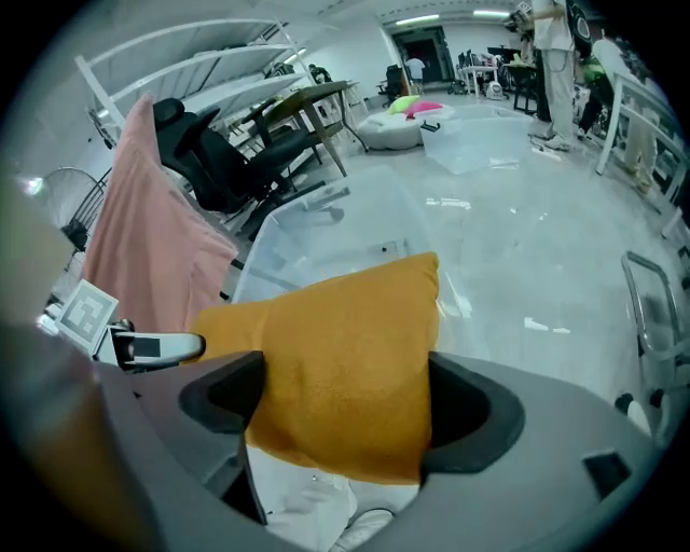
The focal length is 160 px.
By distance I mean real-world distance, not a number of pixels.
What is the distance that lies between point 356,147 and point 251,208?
48.78 inches

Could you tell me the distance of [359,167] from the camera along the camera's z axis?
1145 mm

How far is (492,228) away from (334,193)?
22.90 inches

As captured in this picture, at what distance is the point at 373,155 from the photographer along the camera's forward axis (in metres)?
1.190

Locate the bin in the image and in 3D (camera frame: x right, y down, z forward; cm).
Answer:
(323,242), at (-7.5, -11.7, 63.0)

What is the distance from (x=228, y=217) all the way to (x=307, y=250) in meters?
1.006

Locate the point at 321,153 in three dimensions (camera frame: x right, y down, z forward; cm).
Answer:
(-24.6, -137.1, 164.2)

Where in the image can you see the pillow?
(346, 367)

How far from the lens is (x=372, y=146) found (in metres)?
1.185

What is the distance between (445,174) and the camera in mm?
722

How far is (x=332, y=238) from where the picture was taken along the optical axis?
619 mm

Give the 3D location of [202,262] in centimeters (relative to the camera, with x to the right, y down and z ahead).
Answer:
(-37.2, -2.5, 35.2)

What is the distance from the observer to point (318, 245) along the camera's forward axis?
64.2 centimetres

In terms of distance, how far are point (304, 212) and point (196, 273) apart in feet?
1.212

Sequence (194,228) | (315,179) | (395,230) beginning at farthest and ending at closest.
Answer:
(315,179)
(395,230)
(194,228)

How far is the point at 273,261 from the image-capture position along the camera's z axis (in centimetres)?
49.1

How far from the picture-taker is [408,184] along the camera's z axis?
0.786m

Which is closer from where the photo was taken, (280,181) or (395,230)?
(395,230)
